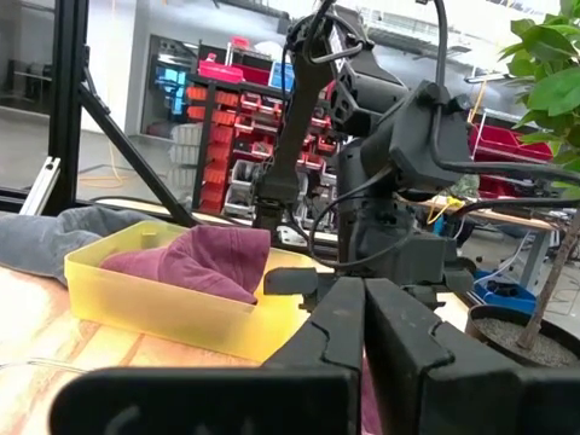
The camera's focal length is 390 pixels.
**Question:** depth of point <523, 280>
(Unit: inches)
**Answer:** approx. 116.7 in

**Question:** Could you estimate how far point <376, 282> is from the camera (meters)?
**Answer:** approx. 0.091 m

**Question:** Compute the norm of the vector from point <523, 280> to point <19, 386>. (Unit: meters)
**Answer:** approx. 3.378 m

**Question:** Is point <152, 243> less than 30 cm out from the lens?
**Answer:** no

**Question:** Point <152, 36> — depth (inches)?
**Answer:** approx. 194.4 in

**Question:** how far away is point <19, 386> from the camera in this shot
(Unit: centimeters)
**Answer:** approx. 33.9 cm

